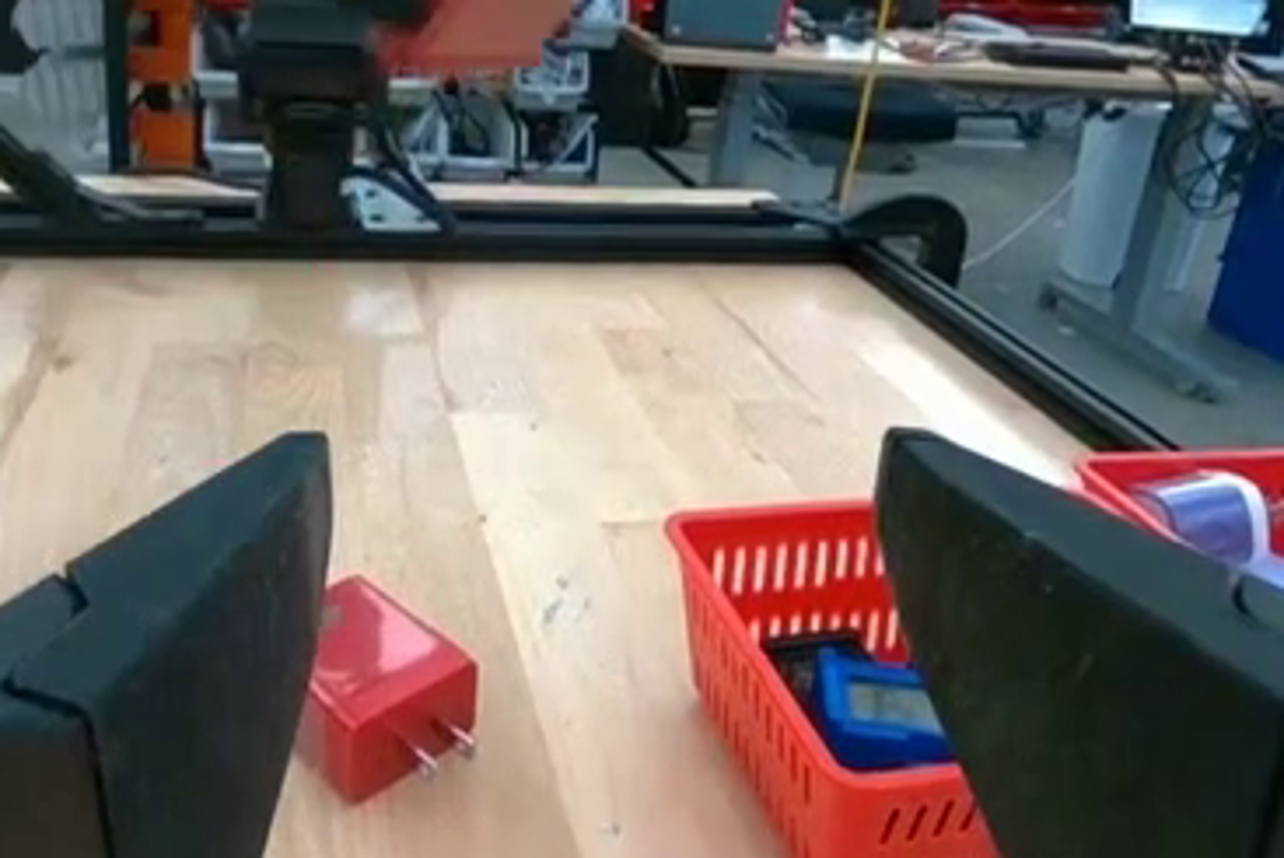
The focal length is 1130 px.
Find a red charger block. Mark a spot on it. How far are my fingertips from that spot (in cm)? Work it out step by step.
Where the fingertips would meet: pixel (601, 473), depth ~ 10.9 cm
Red charger block: pixel (390, 716), depth ~ 30.6 cm
Forward = object depth - fingertip depth = 30.6 - 10.9 = 19.7 cm
Right of the fingertips ~ -3.8 cm
Down from the fingertips ~ 10.0 cm
Straight-line distance = sqrt(forward**2 + right**2 + down**2) = sqrt(19.7**2 + (-3.8)**2 + 10.0**2) = 22.4 cm
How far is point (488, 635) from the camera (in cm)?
37.9
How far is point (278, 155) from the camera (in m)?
0.705
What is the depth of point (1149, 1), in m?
2.502
